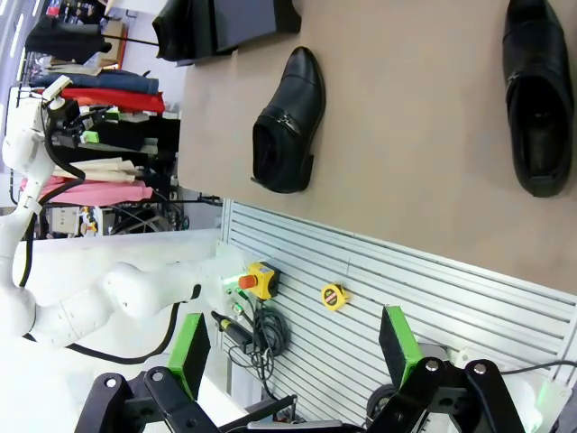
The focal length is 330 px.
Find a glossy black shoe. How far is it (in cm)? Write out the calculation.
Pixel: (285, 126)
Edge pixels: (261, 113), (317, 125)
Size in the image = √((317 - 261)² + (125 - 113)²) = 57 px
True size ≈ 10.0 cm
Distance from the camera = focal length × true size / size in the image = 330 × 10.0 / 57 = 57.9 cm
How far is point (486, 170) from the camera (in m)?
0.37
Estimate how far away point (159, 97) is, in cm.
170.1
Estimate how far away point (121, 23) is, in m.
5.05
